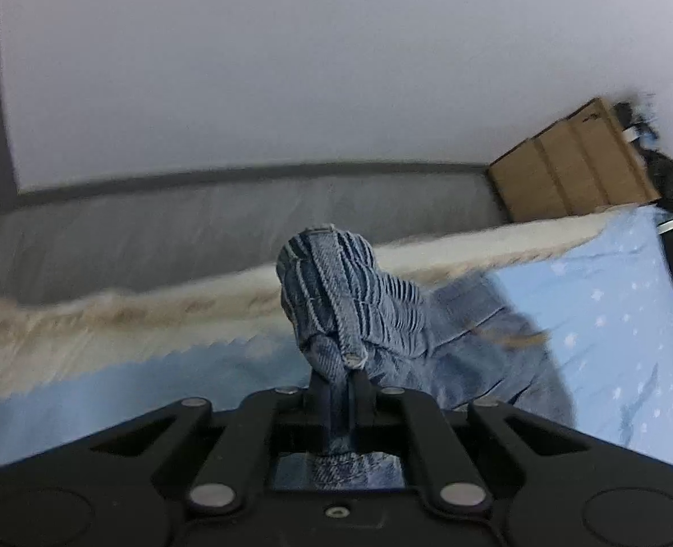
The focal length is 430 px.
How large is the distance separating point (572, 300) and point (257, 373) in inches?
21.01

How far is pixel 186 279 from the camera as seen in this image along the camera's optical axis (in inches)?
35.16

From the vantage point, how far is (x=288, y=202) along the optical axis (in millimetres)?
1092

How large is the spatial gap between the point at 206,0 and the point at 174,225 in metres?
0.531

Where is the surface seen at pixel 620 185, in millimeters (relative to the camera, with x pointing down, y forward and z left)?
(-296, 1190, -958)

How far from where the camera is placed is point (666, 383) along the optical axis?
80.7 centimetres

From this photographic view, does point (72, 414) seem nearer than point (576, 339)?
Yes

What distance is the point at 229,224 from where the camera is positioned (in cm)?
98.8

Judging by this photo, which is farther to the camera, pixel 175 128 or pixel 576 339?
pixel 175 128

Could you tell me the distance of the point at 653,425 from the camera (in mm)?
696

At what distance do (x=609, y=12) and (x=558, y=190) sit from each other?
0.745 m

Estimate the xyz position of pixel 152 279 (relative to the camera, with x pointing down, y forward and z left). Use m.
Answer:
(0.013, 0.853, 0.391)

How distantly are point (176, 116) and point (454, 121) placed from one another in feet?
2.511

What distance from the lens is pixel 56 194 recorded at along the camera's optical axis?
765 millimetres

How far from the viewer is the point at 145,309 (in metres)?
0.318

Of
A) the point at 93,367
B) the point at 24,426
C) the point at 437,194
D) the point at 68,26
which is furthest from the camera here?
the point at 437,194

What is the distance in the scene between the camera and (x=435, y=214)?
137.1cm

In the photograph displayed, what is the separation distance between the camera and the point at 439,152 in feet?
4.344

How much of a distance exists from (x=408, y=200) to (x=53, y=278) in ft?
3.377

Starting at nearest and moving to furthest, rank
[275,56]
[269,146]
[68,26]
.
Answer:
1. [68,26]
2. [275,56]
3. [269,146]

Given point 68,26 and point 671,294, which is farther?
point 671,294

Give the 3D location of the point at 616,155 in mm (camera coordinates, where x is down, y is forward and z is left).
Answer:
(-397, 1181, -947)

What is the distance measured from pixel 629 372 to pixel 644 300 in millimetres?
278
